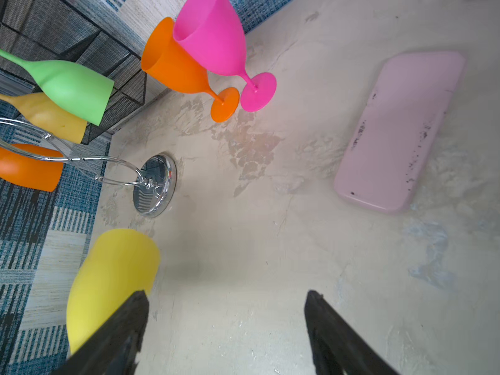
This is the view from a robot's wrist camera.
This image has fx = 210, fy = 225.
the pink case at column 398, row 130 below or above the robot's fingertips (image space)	above
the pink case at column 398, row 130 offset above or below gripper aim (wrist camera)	up 37 mm
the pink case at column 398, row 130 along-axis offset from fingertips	161 mm
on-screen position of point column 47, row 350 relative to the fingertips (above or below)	below
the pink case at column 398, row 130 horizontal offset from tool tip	right 181 mm
